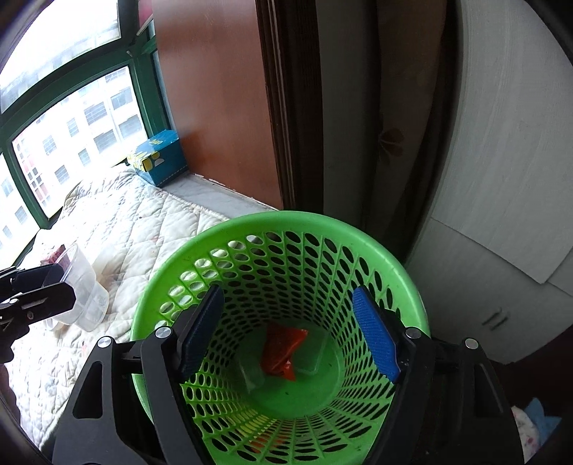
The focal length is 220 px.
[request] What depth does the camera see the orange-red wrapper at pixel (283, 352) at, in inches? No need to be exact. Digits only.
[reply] 13
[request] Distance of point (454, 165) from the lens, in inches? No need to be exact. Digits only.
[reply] 12
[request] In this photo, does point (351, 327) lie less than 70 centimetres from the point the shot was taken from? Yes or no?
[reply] yes
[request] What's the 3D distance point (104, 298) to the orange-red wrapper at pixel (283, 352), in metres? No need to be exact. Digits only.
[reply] 0.30
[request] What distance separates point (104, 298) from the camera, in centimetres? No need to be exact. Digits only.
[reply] 24
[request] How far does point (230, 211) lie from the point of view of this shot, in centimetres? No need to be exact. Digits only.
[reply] 36
